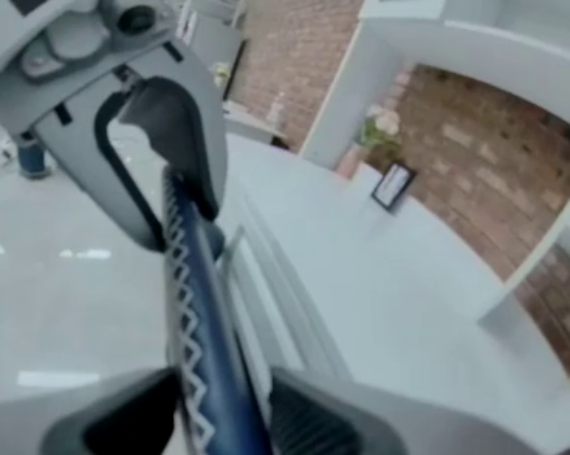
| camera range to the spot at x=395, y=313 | 0.295 m |
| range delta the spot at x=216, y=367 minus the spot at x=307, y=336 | -0.164 m |
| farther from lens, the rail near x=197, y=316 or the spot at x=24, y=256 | the spot at x=24, y=256 |
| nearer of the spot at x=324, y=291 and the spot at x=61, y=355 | the spot at x=324, y=291 |
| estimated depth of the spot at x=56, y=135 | 0.073 m |
